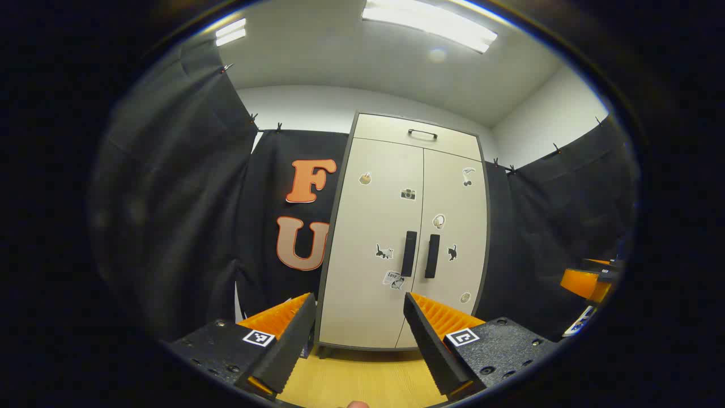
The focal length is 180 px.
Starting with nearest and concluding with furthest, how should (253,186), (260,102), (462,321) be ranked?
1. (462,321)
2. (253,186)
3. (260,102)

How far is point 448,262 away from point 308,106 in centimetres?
220.8

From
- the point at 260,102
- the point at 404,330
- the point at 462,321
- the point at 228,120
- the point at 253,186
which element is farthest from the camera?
the point at 260,102

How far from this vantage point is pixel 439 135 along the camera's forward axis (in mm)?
605

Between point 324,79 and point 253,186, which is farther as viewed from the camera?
point 324,79

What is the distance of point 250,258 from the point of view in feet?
2.86

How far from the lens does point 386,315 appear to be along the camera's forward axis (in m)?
0.46

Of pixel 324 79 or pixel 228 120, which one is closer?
pixel 228 120

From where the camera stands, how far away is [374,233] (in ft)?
1.70

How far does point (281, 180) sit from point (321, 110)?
134.7cm

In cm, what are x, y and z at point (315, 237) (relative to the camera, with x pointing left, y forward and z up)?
(24.5, 94.7, -18.8)

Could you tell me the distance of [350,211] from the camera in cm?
53.5

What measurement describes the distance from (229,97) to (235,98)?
6.6 centimetres

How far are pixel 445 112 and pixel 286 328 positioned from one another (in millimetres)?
2766

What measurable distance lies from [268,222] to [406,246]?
2.700 ft

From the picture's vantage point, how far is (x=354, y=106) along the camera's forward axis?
1.88 meters

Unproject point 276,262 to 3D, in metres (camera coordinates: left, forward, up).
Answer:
(0.493, 0.926, -0.370)

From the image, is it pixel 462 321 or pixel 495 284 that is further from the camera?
pixel 495 284

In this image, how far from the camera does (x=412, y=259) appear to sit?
1.530ft

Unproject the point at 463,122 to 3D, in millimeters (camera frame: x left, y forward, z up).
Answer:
(-1452, 2011, 1347)

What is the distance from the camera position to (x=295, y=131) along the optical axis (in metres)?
1.12

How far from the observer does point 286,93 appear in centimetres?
178.6

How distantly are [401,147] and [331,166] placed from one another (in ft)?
1.77
